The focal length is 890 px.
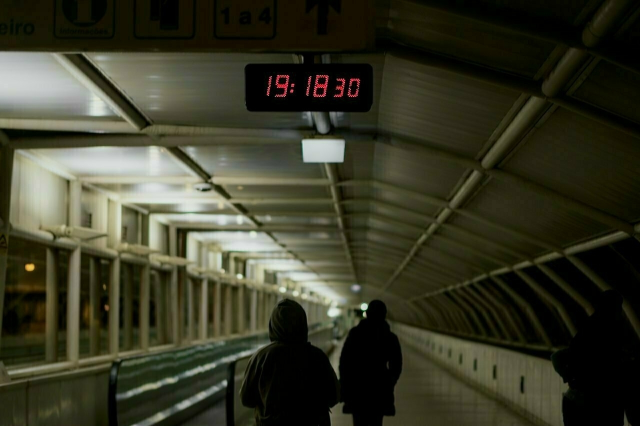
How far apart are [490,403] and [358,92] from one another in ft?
33.2

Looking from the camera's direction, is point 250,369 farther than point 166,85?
No

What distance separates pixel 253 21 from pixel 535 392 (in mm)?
8433

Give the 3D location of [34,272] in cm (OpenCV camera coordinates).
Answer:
(-464, 96, 1446)

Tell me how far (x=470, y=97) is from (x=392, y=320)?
6974 cm

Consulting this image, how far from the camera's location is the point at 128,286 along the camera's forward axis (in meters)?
20.0

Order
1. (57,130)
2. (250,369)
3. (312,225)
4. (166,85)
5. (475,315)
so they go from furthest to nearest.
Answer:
(475,315) → (312,225) → (57,130) → (166,85) → (250,369)

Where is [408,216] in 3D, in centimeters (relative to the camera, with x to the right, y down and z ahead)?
(178, 7, 1797)

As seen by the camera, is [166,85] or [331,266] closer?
[166,85]

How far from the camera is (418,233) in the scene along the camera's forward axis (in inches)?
779

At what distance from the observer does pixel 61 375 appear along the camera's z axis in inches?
329

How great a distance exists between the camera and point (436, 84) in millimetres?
8695

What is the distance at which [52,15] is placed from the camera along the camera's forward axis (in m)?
5.80

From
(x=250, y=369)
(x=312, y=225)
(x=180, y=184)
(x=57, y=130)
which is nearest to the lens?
(x=250, y=369)

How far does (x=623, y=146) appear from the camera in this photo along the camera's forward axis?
8.19 meters

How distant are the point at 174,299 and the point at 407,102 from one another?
14.4 m

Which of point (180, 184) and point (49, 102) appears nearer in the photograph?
point (49, 102)

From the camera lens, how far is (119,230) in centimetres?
1825

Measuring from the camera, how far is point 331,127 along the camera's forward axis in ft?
37.2

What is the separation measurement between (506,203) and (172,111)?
513 centimetres

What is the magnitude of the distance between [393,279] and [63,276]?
72.1 ft

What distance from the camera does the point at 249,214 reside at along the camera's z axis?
20203 millimetres

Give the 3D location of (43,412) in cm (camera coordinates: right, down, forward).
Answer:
(-247, 178, 794)
